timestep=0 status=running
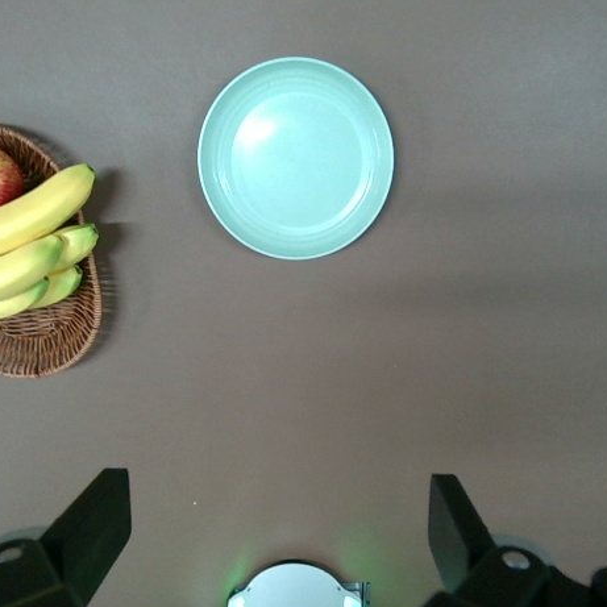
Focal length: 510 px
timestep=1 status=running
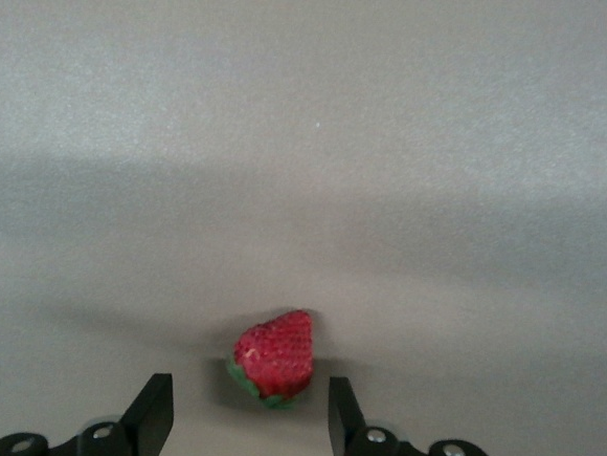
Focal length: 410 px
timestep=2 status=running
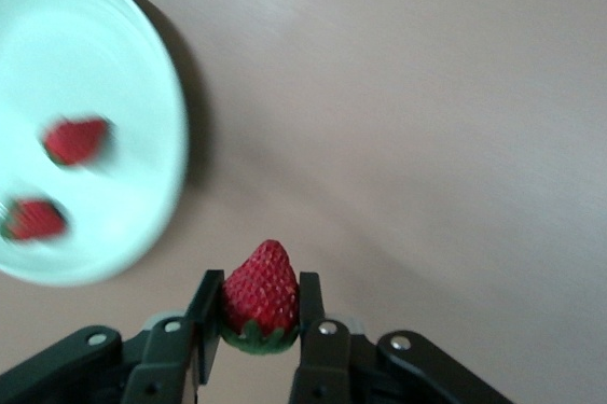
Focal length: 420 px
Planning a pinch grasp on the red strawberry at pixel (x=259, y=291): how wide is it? 26 millimeters
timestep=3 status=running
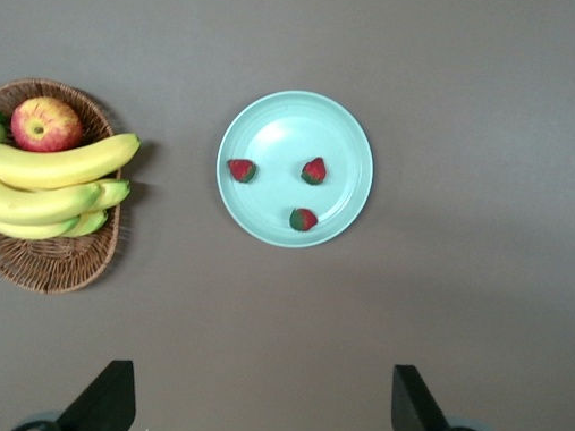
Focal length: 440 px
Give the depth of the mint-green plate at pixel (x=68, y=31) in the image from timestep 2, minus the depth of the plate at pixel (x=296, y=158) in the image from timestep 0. -281 millimeters
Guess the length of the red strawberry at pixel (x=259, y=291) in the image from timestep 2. 38 millimeters
